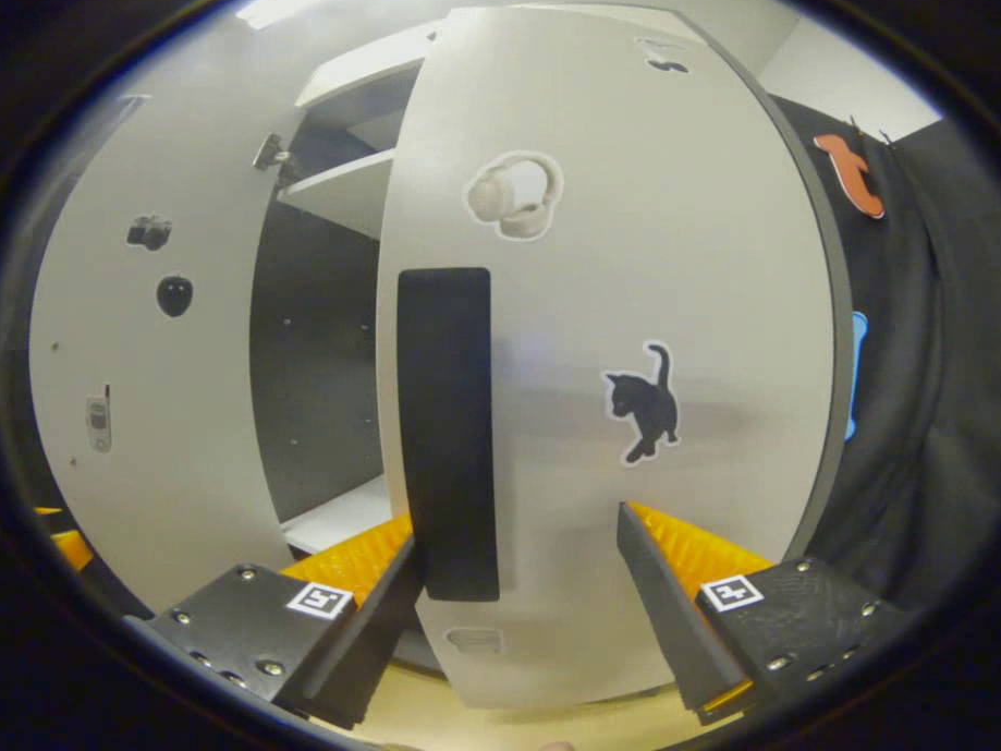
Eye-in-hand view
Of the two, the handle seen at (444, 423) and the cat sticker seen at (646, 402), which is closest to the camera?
handle
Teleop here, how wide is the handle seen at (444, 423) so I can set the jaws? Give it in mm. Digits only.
31
